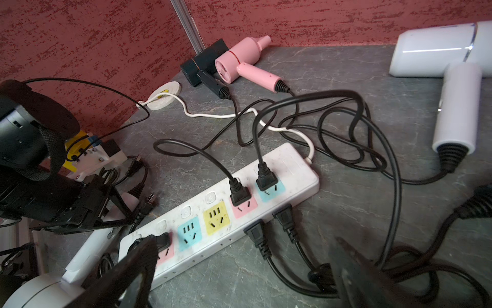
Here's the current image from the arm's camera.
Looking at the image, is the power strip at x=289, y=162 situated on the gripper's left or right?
right
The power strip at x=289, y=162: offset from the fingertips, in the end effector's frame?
0.066 m right, then 0.038 m down, then 0.155 m forward
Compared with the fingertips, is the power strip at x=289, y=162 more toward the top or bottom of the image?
top
